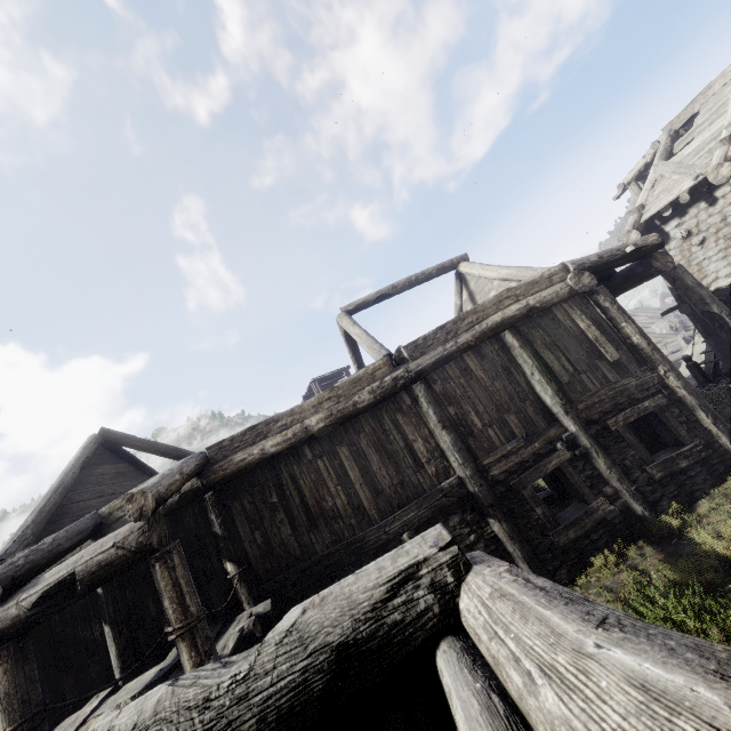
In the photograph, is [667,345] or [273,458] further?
[667,345]

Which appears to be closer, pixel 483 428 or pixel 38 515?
pixel 483 428

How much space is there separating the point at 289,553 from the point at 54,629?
453 cm

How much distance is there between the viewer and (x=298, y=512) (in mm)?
7285

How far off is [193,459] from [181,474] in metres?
0.83

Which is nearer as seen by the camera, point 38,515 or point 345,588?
point 345,588

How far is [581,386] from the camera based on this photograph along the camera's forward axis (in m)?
7.88

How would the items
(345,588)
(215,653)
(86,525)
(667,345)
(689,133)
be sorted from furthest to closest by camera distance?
(667,345) > (689,133) > (86,525) > (215,653) > (345,588)

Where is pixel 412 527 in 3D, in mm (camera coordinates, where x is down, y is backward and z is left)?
(3156, -7137, -926)

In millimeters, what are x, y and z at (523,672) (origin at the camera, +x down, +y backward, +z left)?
(850, -1013, -438)

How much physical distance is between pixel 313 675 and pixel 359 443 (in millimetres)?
5800

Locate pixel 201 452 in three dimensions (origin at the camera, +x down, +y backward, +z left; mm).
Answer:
(1842, -7707, 3456)

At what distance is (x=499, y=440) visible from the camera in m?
7.60

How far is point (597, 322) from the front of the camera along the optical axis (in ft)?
27.0

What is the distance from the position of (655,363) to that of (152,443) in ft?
48.8

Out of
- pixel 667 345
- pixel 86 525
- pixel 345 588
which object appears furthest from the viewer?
pixel 667 345

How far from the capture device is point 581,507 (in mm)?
7309

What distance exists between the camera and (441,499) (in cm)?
725

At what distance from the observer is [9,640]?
16.0ft

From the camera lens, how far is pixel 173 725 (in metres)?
1.80

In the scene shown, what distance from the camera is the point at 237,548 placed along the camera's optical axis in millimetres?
7027

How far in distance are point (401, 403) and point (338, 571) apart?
3502 mm

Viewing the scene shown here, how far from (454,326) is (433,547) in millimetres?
6622
